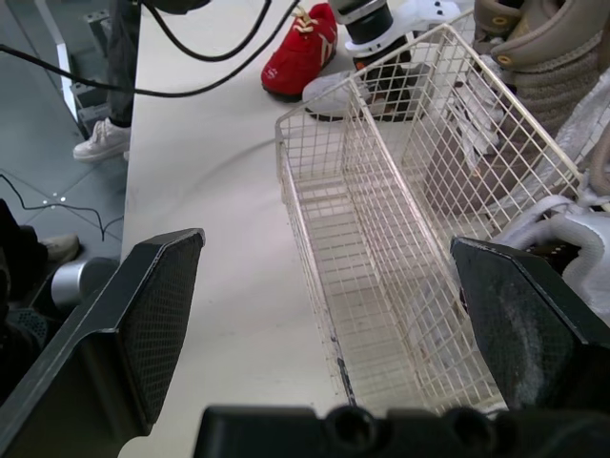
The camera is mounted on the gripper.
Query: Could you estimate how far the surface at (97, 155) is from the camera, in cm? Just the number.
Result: 119.2
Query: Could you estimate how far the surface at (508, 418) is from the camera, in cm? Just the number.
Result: 4.7
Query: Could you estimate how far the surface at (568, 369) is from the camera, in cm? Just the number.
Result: 6.1
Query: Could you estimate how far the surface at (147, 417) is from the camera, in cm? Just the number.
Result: 6.7
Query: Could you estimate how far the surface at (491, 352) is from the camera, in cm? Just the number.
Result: 8.1
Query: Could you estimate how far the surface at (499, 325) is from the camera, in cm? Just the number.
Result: 7.9
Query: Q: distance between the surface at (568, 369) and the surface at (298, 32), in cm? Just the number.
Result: 51.5
